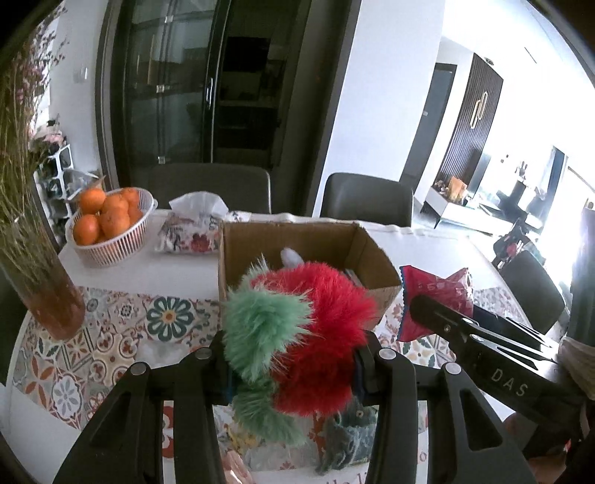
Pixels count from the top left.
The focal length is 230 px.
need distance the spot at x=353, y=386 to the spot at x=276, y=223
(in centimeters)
29.1 cm

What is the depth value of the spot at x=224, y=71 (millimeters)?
1078 mm

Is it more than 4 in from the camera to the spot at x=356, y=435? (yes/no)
yes

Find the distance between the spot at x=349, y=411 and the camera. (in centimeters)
26.4 cm

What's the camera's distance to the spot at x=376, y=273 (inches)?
13.6 in

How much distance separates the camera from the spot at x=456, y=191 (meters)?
2.125 m

